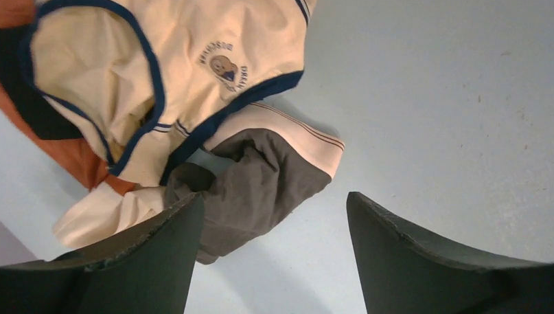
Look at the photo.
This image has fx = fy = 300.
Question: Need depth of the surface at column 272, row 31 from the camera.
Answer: 19.3 cm

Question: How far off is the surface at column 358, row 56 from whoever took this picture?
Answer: 24.9 cm

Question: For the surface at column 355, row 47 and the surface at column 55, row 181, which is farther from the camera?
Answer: the surface at column 55, row 181

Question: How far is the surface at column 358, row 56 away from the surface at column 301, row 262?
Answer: 22.1 cm

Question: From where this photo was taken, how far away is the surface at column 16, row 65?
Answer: 24.4 cm

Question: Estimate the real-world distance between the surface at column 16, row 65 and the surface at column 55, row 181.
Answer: 14.0 cm

